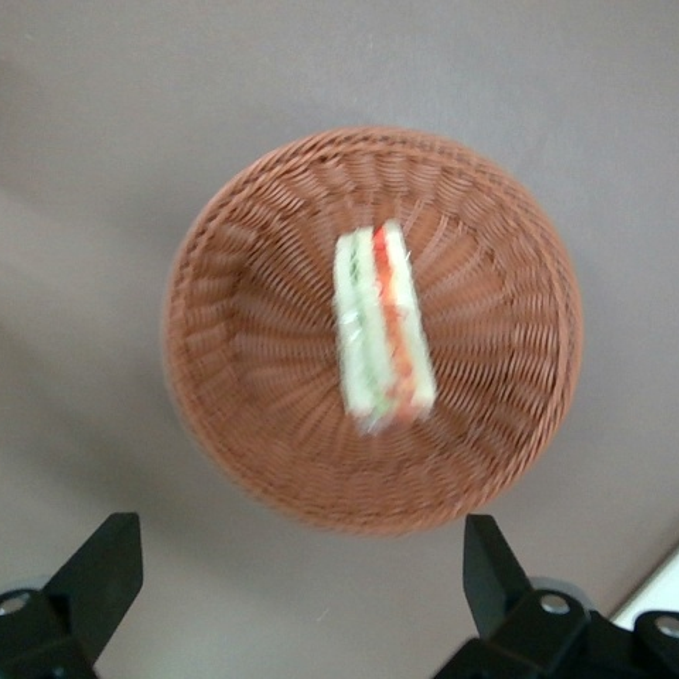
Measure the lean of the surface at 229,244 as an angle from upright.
29 deg.

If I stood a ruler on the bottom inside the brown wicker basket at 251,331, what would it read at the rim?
4.4 centimetres.

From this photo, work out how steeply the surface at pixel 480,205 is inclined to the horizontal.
58 deg.

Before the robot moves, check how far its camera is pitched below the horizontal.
75 deg.

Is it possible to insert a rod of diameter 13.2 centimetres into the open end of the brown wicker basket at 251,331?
Yes.

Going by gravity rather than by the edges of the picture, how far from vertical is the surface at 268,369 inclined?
86 deg.

